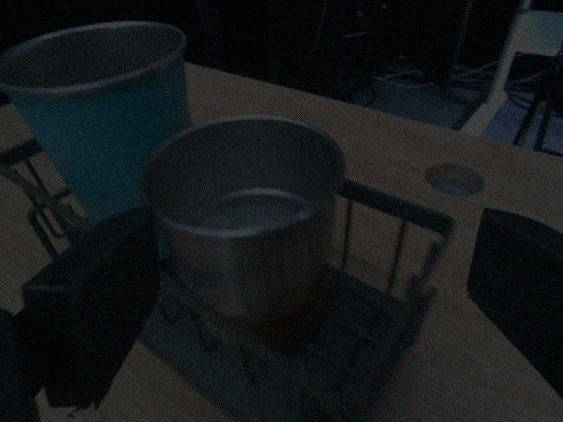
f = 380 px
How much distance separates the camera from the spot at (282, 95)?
Approximately 49.0 centimeters.
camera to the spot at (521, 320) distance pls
Approximately 7.7 centimeters.
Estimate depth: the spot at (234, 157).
Approximately 18.9 centimeters.
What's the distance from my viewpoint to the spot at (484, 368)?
Approximately 21.4 centimeters.
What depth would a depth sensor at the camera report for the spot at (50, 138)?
Approximately 15.7 centimeters.
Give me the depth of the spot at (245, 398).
Approximately 19.1 centimeters.
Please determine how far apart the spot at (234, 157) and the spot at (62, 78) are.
Approximately 10.1 centimeters.
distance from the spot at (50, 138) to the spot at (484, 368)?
Approximately 24.8 centimeters.
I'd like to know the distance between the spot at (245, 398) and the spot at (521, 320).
Approximately 15.0 centimeters.
